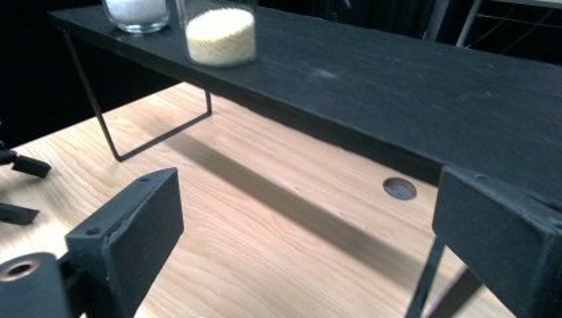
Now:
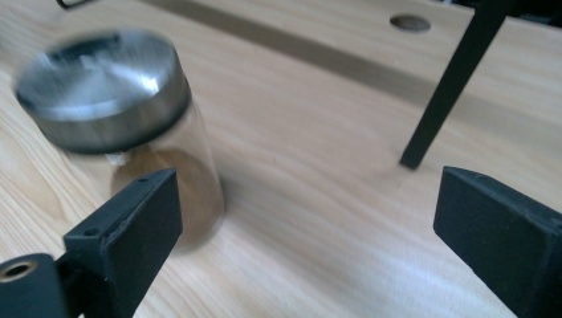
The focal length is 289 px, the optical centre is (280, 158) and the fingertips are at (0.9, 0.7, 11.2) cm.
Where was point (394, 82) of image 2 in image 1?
[387, 261]
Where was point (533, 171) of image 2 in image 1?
out of view
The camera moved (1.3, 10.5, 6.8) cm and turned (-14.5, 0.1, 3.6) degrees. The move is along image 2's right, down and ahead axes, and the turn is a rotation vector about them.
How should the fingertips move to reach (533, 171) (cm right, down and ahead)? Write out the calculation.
In image 1: out of view, so can't triangulate
Depth ≈ 23.9 cm
Right of the camera ≈ 21.1 cm
Down from the camera ≈ 1.1 cm
From the fingertips = (right, down, depth) - fingertips = (21.1, 1.1, 23.9) - (0.9, 0.7, 11.2) = (20.2, 0.4, 12.7) cm
Would the fingertips close on that exact spot? no
